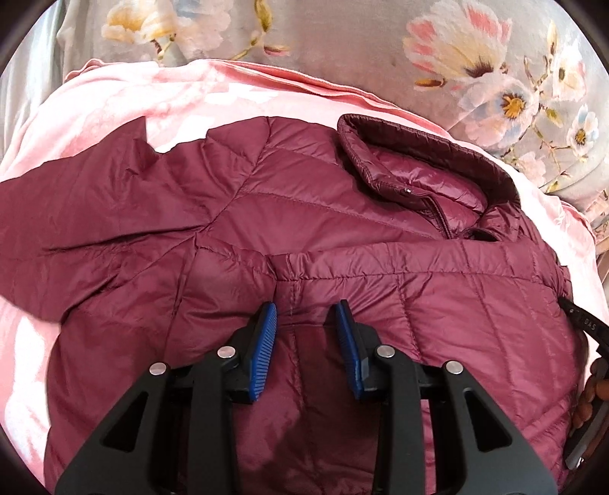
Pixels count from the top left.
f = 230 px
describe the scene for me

A puffy quilted jacket is spread out on pink and white fabric, with a grey floral-patterned fabric behind it. Two black gripper jaws with blue pads reach in from the bottom over the jacket. At the right edge, some fingers and part of another black tool are partly visible.

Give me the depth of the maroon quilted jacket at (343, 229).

Approximately 14.4 centimetres.

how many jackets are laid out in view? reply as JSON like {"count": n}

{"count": 1}

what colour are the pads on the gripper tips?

blue

